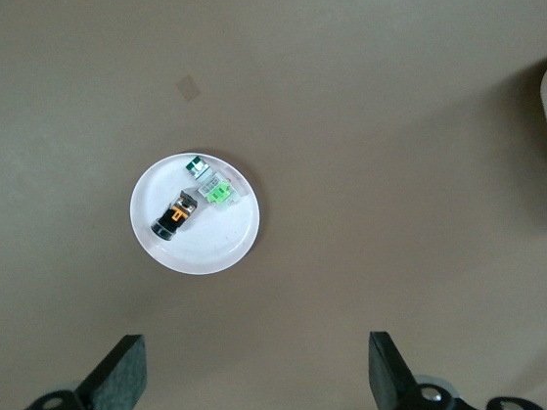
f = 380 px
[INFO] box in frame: NO.
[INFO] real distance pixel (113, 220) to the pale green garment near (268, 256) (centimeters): Can't see any pale green garment.
[INFO] the pink plate vs pixel (408, 4) nearer camera: pixel (408, 4)
